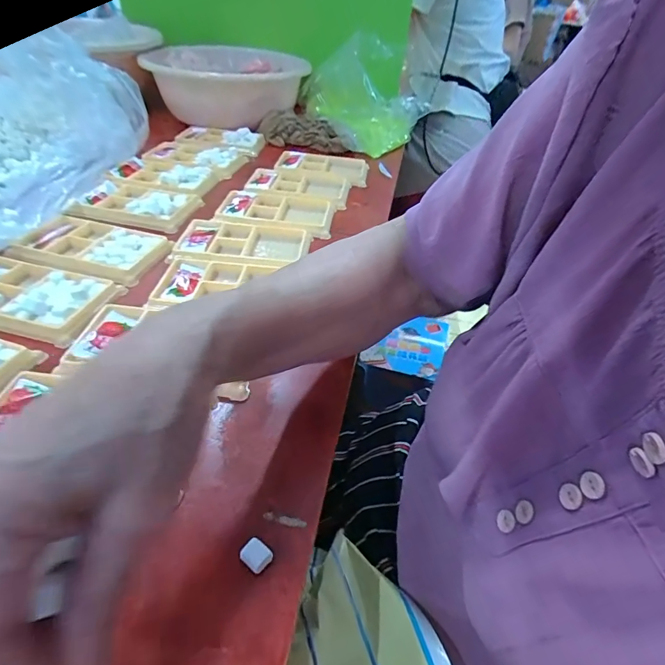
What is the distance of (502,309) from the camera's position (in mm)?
252

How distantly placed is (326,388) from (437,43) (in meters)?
0.964

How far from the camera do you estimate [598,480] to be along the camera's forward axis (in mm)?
202

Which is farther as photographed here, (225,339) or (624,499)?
(624,499)

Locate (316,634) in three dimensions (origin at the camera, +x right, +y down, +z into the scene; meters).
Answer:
(-0.011, 0.206, 0.283)

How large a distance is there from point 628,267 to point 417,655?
253 millimetres

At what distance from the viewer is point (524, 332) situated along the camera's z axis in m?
0.231

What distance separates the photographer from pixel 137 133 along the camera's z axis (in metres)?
0.588

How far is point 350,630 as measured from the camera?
28.8 centimetres

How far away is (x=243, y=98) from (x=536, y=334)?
593 millimetres

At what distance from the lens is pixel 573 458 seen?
21.5 cm

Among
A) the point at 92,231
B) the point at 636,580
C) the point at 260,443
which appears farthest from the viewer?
the point at 92,231

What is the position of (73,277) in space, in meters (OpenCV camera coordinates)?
(-0.227, -0.049, 0.365)

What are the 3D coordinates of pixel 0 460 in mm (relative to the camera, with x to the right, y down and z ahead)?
(-96, 37, 120)

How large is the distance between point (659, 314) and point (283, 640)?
0.218 meters

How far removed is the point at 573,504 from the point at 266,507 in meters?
0.162

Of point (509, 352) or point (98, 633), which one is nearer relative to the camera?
point (98, 633)

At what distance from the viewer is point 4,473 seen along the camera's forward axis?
0.117 meters

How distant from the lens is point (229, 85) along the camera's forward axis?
610 mm

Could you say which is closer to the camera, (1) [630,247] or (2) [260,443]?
(1) [630,247]

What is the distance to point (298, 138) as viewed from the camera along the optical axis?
0.692 meters

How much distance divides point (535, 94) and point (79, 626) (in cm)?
31.1

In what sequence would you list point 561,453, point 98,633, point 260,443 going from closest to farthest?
point 98,633 → point 561,453 → point 260,443
